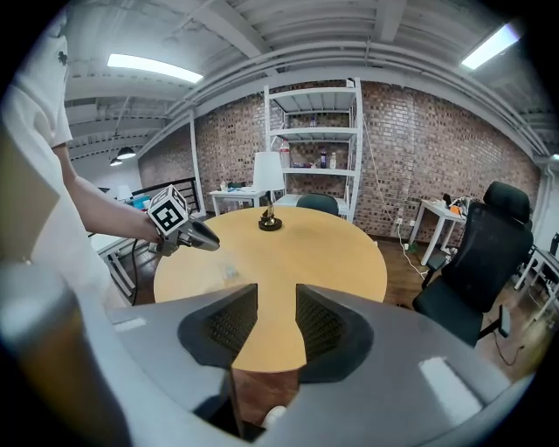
What is the range offset of pixel (231, 188) behind the cup at (228, 274)? A rough figure will do. Spell it out.
One hundred forty-eight centimetres.

Between pixel (231, 188) and the cup at (228, 274), what's the distance? A rough figure will do. Spell it out.
One hundred seventy-two centimetres.

What distance separates pixel (183, 149) from the camera? A rough figure will do. Spell it out.
Two hundred sixty-eight centimetres.

